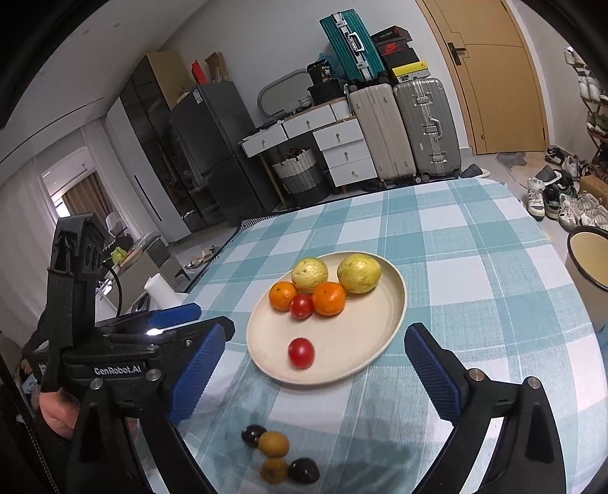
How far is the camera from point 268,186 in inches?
81.11

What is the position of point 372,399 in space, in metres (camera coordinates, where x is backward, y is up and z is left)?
(-0.178, -0.121, -0.051)

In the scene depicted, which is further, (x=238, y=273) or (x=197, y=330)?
(x=238, y=273)

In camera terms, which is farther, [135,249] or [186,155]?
[186,155]

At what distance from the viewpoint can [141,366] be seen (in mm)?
95

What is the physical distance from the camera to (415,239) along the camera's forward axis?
330mm

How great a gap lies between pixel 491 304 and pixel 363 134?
1546mm

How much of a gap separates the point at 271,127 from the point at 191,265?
135.6 cm

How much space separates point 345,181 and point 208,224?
5.726 ft

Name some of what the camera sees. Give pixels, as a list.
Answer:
- plate (380, 342)

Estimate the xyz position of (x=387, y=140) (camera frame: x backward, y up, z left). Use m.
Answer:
(-1.383, 0.833, -0.492)

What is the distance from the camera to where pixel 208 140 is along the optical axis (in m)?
1.712

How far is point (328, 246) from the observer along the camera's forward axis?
1.346 ft

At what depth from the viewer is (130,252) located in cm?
112.8

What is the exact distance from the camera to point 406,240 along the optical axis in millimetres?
336

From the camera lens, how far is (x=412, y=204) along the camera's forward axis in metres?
0.415

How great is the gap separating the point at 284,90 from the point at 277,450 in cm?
226.9

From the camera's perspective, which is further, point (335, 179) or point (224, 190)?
point (224, 190)
